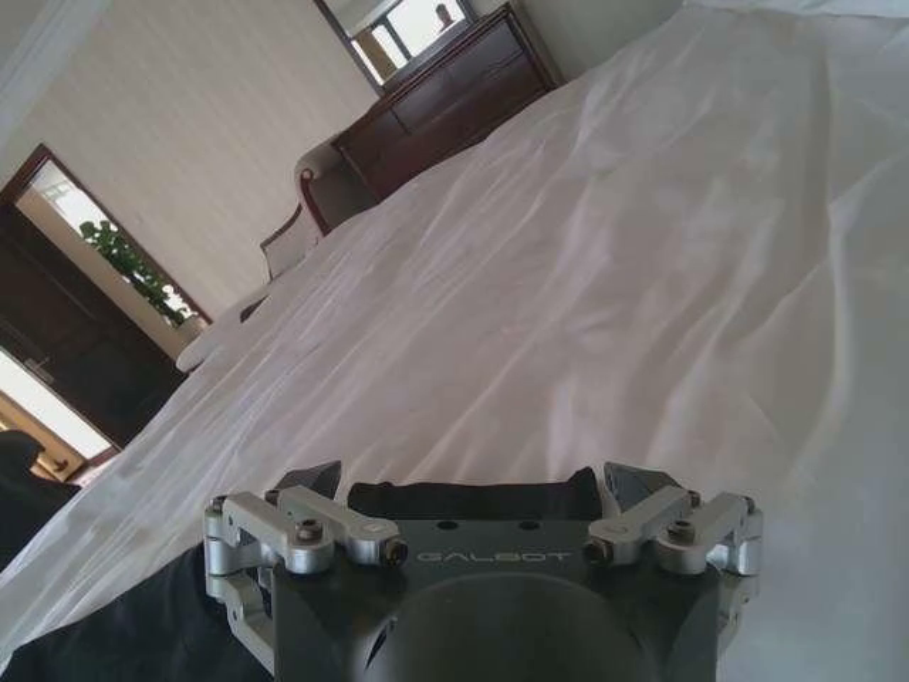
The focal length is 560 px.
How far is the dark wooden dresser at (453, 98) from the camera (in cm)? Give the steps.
Physical size ≈ 111.5 cm
Opposite edges: (355, 170), (530, 43)
Apparent size = √((530 − 355)² + (170 − 43)²) = 216 px
Depth = focal length × physical size ÷ apparent size = 560 × 111.5 ÷ 216 = 289.1 cm
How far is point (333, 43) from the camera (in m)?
3.187
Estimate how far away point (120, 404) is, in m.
4.553
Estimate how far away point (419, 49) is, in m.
3.092
